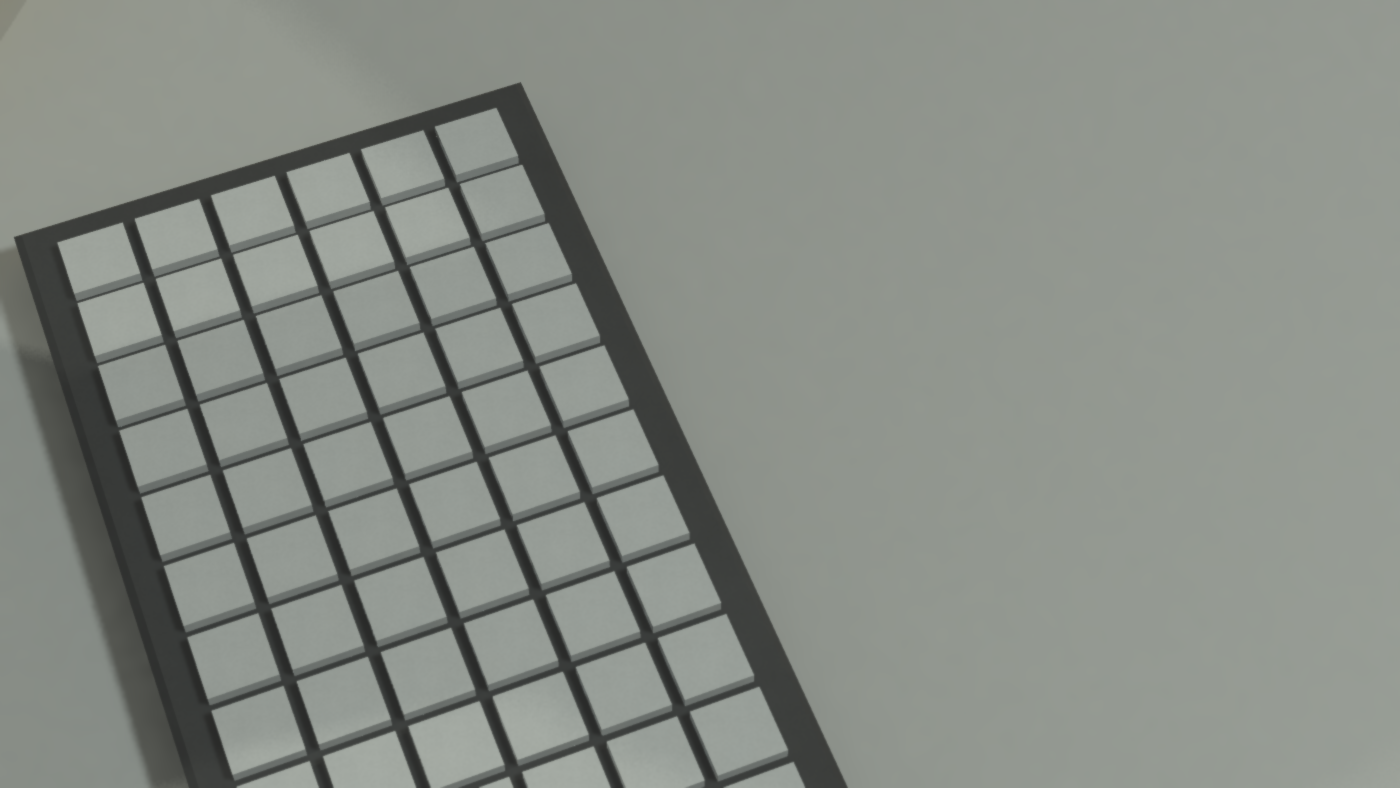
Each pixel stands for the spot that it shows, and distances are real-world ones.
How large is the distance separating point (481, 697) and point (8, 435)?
0.455 feet

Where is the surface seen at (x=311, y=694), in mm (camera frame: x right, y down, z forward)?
(-83, 64, 573)

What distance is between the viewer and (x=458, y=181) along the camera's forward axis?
651 mm

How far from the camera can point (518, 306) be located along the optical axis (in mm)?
628

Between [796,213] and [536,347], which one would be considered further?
[796,213]

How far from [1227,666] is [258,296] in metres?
0.24

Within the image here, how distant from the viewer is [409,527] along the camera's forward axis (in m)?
0.60

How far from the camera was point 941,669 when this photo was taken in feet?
1.95

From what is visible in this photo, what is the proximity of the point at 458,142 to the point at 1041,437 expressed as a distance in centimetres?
15.9

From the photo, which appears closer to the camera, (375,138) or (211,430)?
(211,430)

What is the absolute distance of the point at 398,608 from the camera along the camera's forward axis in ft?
1.92

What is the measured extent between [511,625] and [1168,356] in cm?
17.4

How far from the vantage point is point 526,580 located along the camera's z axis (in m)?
0.59

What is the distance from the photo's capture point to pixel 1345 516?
0.62 metres

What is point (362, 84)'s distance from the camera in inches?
27.01

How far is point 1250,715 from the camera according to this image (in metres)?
0.59

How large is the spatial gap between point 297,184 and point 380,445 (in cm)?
7.7

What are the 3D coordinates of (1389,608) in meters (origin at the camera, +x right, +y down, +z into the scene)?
(0.156, 0.048, 0.603)

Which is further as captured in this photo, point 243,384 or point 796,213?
point 796,213

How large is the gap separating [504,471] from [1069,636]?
13.2 centimetres

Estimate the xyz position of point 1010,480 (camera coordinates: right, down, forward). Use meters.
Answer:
(0.072, 0.020, 0.622)
